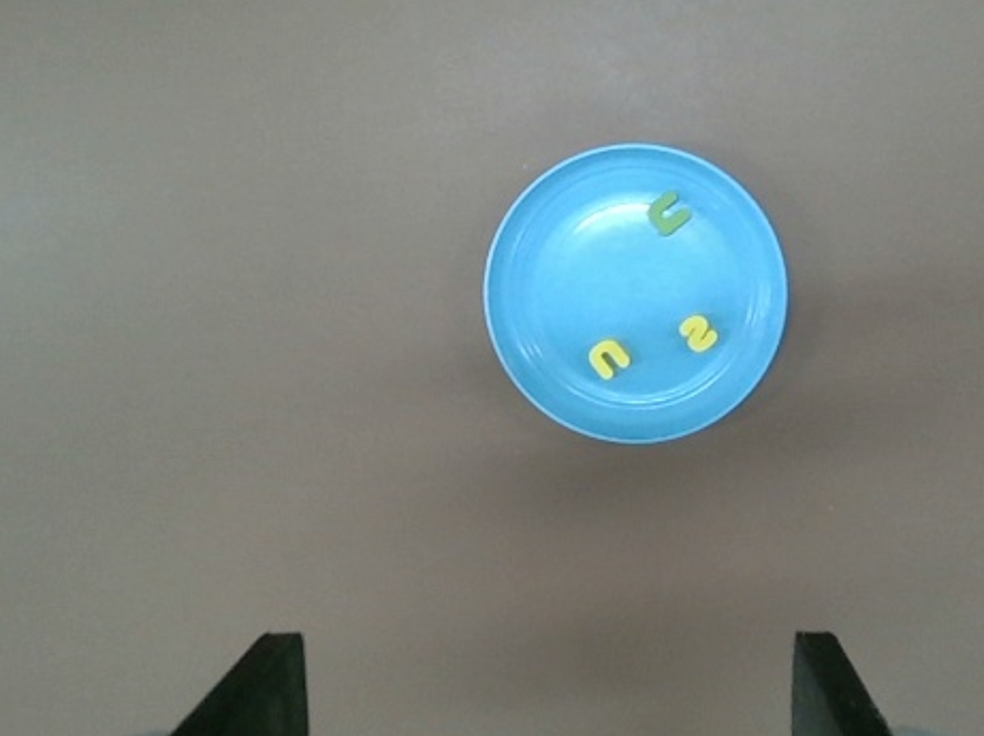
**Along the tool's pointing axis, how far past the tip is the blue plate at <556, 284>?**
400 mm

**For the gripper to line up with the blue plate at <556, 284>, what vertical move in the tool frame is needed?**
63 mm up

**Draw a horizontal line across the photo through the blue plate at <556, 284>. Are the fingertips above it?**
no

